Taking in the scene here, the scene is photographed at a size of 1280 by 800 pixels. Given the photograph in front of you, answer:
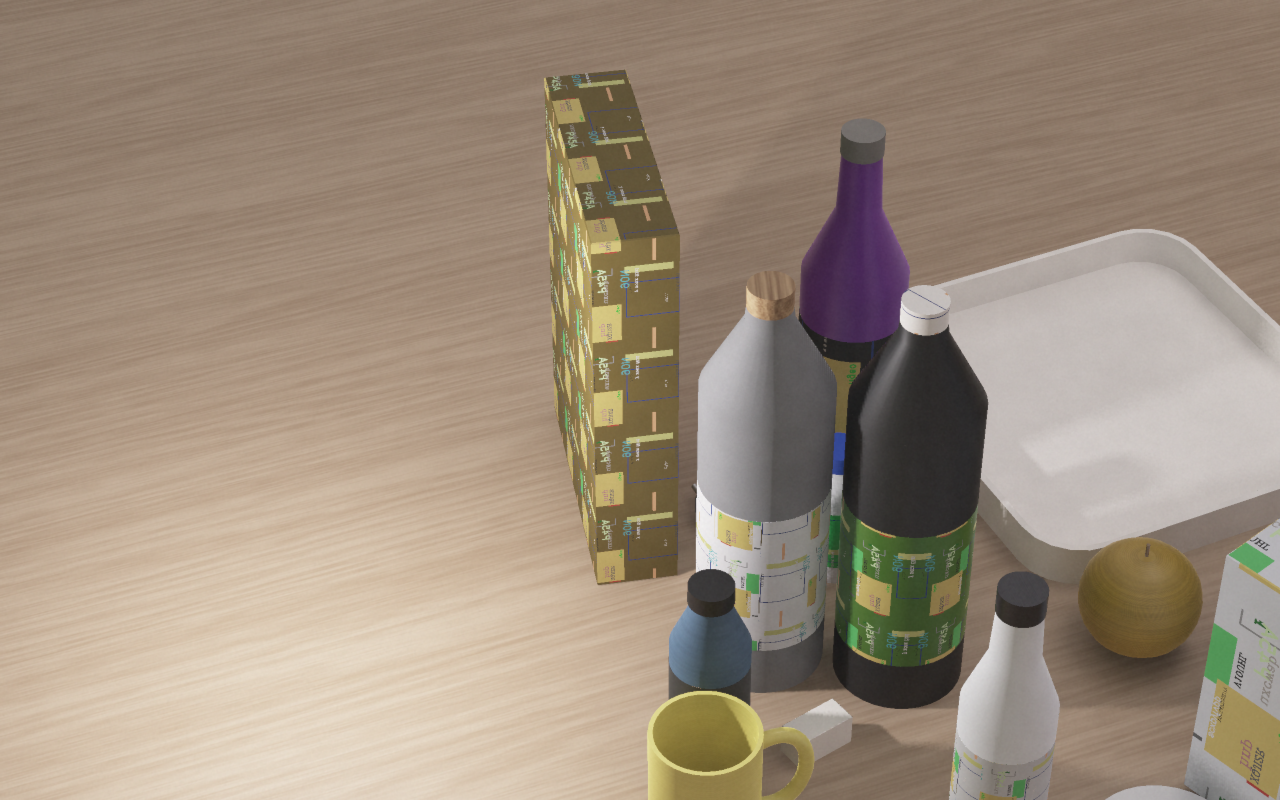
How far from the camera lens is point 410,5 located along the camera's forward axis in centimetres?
247.9

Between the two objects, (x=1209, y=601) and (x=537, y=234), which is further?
(x=537, y=234)

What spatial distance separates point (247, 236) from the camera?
7.193 ft

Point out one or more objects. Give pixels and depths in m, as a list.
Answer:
- mug (716, 745): 1.666 m
- box (614, 324): 1.719 m

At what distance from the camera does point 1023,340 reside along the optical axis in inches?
81.67

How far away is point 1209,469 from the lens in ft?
6.409

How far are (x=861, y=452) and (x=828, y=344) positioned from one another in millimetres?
205

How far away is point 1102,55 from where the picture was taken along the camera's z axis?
2.406m

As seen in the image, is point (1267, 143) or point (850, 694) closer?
point (850, 694)

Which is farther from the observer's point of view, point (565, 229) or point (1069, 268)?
point (1069, 268)

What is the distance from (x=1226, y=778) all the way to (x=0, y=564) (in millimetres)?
865

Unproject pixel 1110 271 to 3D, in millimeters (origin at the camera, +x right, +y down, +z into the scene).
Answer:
(383, -105, 2145)

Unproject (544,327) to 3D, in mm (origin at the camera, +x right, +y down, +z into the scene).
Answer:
(-76, -58, 2095)

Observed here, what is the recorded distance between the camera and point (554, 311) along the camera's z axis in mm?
1937

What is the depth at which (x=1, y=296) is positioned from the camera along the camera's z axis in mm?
2130

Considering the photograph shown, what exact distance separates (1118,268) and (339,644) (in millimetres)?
736

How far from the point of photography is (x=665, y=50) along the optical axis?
95.11 inches

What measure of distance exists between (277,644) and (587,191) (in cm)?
38.7
